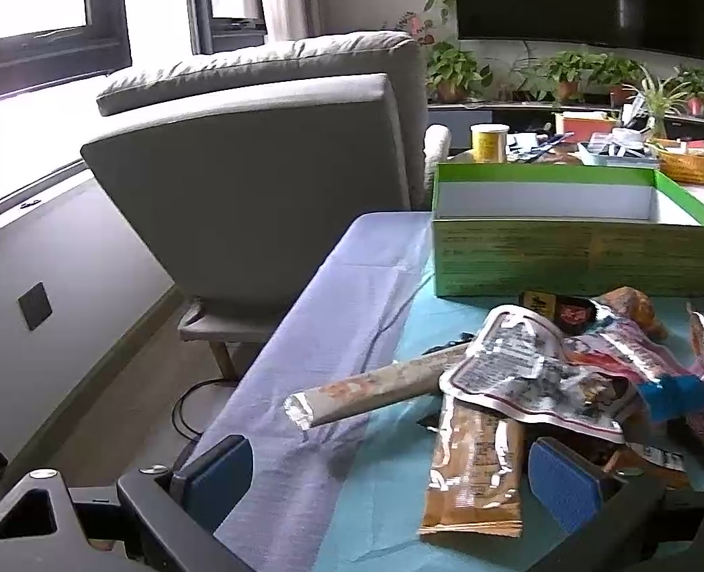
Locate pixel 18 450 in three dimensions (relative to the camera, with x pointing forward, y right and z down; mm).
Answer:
(893, -747, 341)

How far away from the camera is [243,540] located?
0.705ft

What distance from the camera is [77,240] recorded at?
1.117m

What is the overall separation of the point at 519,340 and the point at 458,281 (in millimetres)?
145

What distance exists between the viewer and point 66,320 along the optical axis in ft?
3.530

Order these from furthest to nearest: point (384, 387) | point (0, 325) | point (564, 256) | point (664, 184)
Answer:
point (0, 325) → point (664, 184) → point (564, 256) → point (384, 387)

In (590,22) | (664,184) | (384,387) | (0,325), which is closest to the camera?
(384,387)

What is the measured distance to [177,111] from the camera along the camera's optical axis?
0.704 metres

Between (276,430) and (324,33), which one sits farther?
(324,33)

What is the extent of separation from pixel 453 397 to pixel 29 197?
119.6cm

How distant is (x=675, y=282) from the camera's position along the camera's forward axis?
0.366 metres

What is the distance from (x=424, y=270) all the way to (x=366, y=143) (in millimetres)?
303

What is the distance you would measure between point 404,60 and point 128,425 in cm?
96.8

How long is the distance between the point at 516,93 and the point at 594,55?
1.552ft

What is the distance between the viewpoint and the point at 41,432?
0.965 meters

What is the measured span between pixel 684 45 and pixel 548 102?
0.894 metres

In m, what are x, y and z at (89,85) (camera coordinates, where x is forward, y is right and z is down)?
(1.239, -0.767, -0.592)

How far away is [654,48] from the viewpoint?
2.097m

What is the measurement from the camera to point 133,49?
1446 mm

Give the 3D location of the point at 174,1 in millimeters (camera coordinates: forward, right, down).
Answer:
(1622, -690, -1094)

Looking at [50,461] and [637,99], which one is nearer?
[50,461]

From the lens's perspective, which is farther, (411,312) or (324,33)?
(324,33)

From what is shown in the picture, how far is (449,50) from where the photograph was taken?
2.286 m
